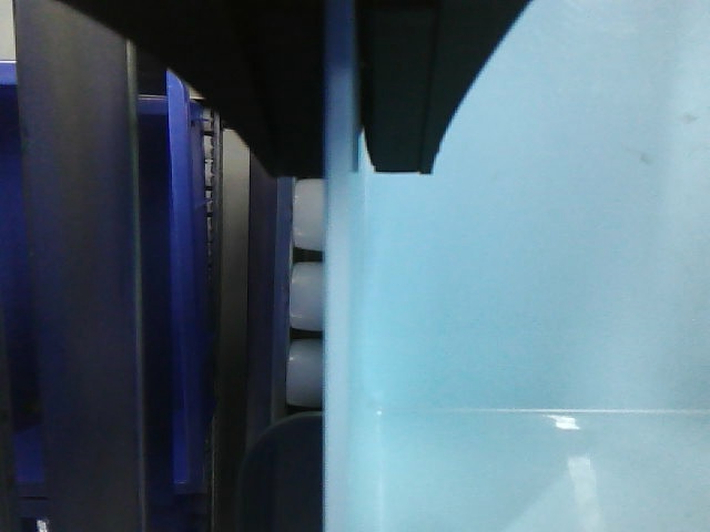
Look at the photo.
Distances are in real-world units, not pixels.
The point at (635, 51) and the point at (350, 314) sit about 6.5 inches from each other.
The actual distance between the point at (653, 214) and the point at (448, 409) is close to 4.3 inches.
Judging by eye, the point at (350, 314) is 4.2 inches from the camera.
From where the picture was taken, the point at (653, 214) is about 8.1 inches away.
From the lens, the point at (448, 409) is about 8.9 inches away.
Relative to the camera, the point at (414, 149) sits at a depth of 3.9 inches.
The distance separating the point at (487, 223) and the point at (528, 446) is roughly 3.5 inches.
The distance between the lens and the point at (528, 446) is 8.5 inches.
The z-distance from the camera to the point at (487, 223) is 8.3 inches.
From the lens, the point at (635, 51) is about 7.9 inches away.
